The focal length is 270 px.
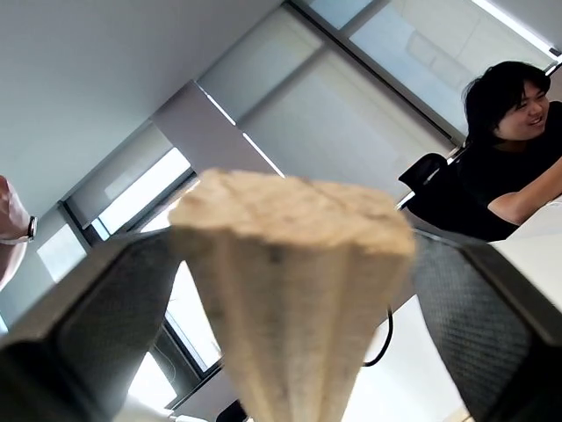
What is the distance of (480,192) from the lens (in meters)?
0.934

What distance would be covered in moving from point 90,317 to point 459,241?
8.5 cm

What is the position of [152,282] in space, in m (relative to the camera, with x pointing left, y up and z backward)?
(0.035, -0.016, -0.071)

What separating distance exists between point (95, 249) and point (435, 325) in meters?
0.092

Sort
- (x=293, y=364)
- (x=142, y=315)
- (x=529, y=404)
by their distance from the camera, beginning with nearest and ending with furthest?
1. (x=529, y=404)
2. (x=142, y=315)
3. (x=293, y=364)

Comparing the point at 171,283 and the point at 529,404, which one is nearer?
the point at 529,404

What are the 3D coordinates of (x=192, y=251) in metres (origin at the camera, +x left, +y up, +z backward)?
(0.027, -0.008, -0.078)

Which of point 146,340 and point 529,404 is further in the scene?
point 146,340

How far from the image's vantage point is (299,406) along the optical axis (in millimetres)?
111

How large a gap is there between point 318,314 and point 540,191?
0.937 m

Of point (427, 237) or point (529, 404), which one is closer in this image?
point (529, 404)

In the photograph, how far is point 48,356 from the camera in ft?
0.149

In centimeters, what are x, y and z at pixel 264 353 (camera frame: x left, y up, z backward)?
(0.7, -4.6, -9.5)

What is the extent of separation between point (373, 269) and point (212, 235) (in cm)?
4.7

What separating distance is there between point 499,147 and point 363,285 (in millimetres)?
1140

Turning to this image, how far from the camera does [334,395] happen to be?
10.8 cm

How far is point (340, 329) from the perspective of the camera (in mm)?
87

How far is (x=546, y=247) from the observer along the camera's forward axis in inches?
20.82

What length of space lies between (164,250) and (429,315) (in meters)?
0.079

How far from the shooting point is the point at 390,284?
0.077 meters

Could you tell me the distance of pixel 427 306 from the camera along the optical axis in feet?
0.257

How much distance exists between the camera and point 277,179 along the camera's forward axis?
3.96 inches

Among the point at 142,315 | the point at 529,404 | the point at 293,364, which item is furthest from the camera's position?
the point at 293,364
